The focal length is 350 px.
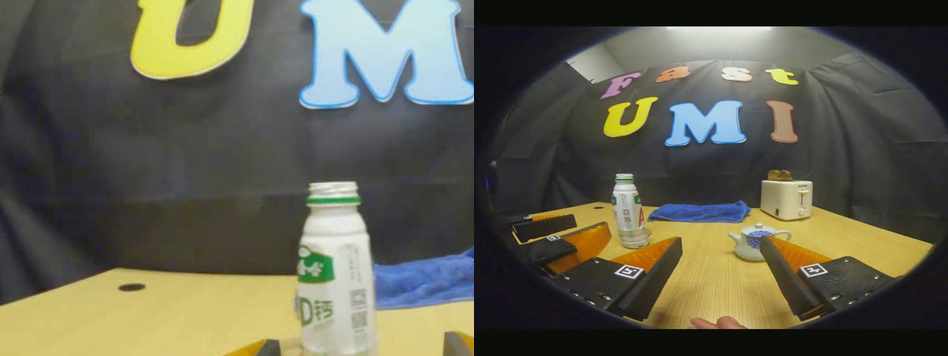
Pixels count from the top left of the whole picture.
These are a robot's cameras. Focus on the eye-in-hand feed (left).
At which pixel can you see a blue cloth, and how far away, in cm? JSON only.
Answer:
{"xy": [438, 277], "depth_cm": 47.6}

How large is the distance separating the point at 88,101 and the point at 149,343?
0.746m

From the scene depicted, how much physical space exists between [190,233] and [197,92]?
35.9 cm

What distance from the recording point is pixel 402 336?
346mm

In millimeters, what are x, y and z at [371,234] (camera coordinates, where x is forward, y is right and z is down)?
(656, 268, 132)

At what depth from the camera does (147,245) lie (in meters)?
0.812

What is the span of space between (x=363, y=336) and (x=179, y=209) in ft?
1.976

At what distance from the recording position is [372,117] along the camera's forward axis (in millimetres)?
656

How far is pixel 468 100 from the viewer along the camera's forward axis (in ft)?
1.942

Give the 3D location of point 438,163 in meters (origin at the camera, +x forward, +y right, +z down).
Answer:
(0.616, 0.403, -0.036)

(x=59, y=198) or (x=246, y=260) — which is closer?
(x=246, y=260)

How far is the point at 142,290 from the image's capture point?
2.153 ft

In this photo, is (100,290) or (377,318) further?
(100,290)

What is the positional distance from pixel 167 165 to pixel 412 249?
578 millimetres

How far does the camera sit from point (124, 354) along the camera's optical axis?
35.7 cm

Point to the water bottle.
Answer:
(337, 293)

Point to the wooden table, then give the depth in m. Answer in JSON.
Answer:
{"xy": [88, 336], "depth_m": 0.405}

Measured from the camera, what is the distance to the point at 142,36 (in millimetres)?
854

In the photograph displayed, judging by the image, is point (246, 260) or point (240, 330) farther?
point (246, 260)

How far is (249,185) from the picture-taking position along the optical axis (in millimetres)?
727
